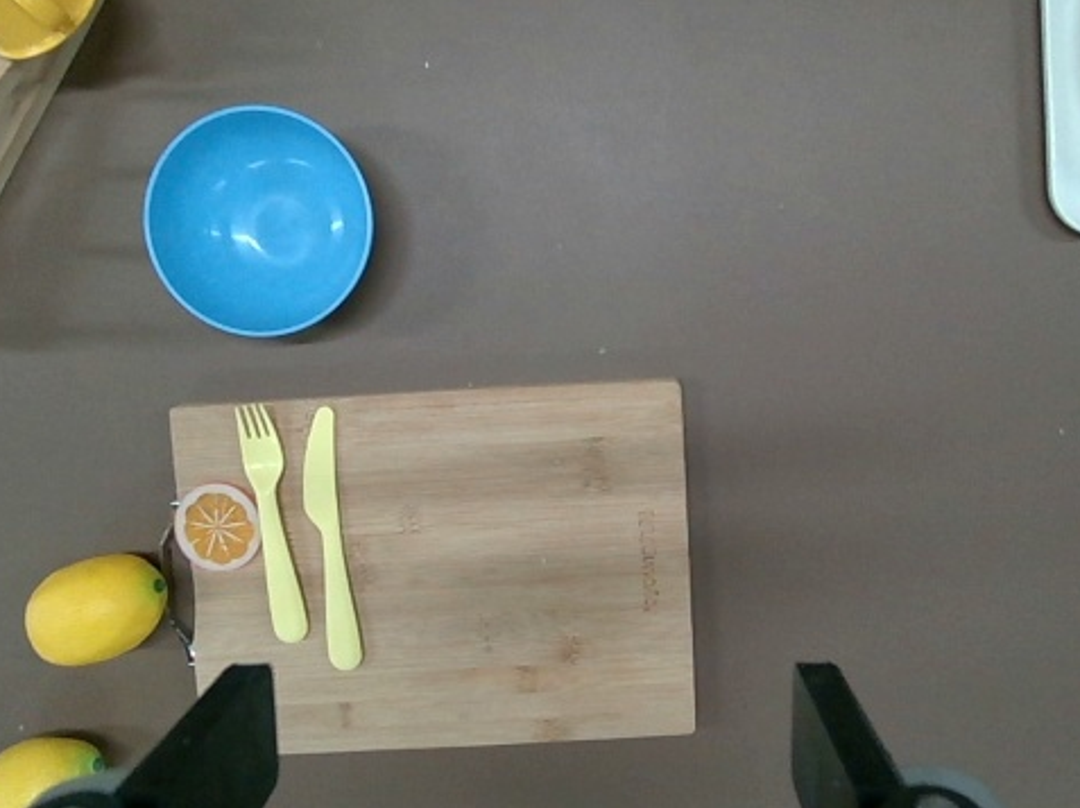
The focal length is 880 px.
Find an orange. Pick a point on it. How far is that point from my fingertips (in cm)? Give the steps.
Where the fingertips would meet: pixel (536, 683), depth ≈ 16.4 cm
Orange: pixel (213, 528), depth ≈ 56.1 cm
Ahead = object depth - fingertip depth = 56.1 - 16.4 = 39.7 cm
Right of the fingertips ≈ -23.2 cm
Down from the fingertips ≈ 5.2 cm
Total distance = √(ahead² + right² + down²) = √(39.7² + (-23.2)² + 5.2²) = 46.3 cm
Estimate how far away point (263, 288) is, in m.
0.55
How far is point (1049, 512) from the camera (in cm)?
57.8
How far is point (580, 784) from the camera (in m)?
0.59
